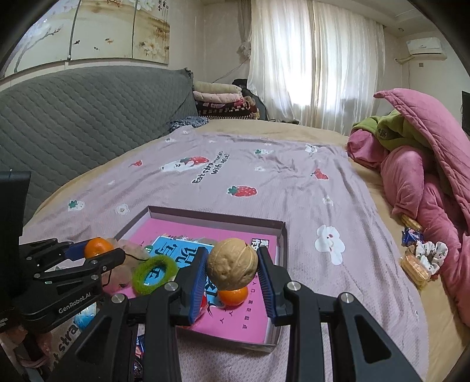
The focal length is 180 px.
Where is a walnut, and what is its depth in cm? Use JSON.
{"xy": [232, 263], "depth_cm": 10.0}
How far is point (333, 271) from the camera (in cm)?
25.3
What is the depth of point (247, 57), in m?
2.009
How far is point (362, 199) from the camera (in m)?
0.420
